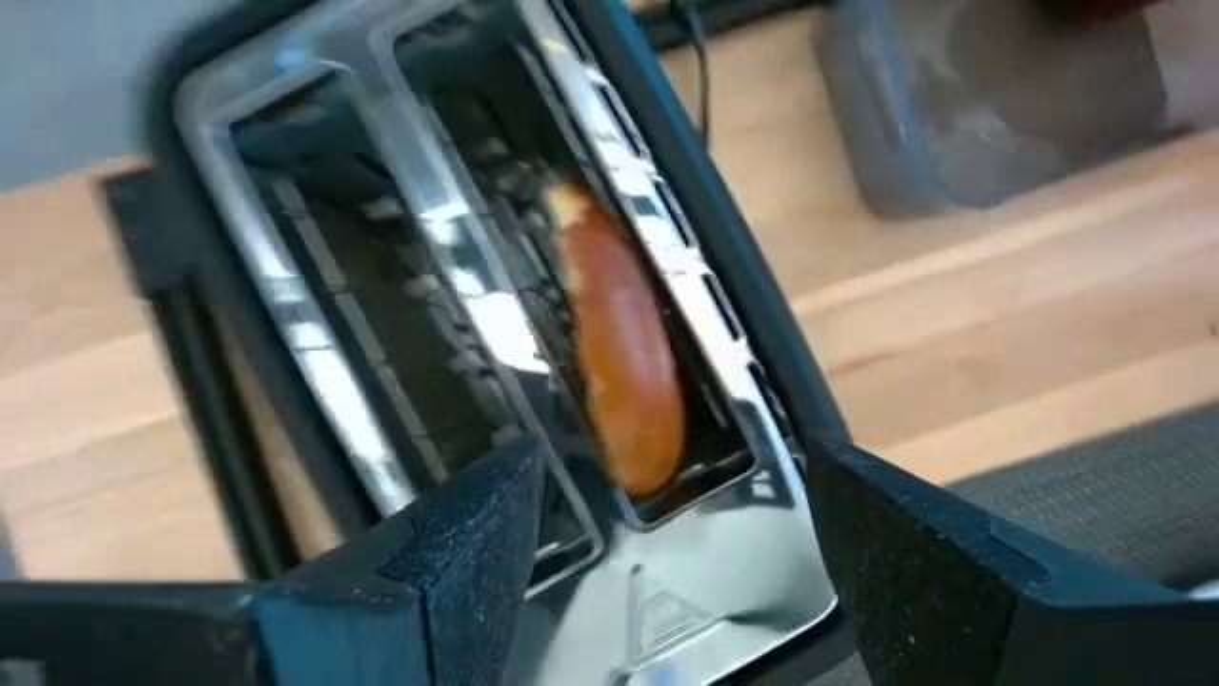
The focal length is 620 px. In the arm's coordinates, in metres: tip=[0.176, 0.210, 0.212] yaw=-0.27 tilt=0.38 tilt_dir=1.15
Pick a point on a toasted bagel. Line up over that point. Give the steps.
Toasted bagel: pixel (619, 372)
Spot straight below the gripper: (649, 434)
Error right in the image ≈ -0.006 m
Error up in the image ≈ 0.016 m
Image right, in the arm's axes = (cos(yaw), sin(yaw)) = (cos(-0.27), sin(-0.27)) = (0.964, -0.267)
Image up, in the arm's axes = (-sin(yaw), cos(yaw)) = (0.267, 0.964)
Move = error right × image right + error up × image up = -0.006 × (0.964, -0.267) + 0.016 × (0.267, 0.964) = (-0.002, 0.017) m
Goal = tip + move = (0.176, 0.210) + (-0.002, 0.017) = (0.174, 0.227) m
Distance to move = √((-0.002)² + 0.017²) = 0.017 m
Already lined up (within 0.02 m)? 0.017 < 0.02, so yes
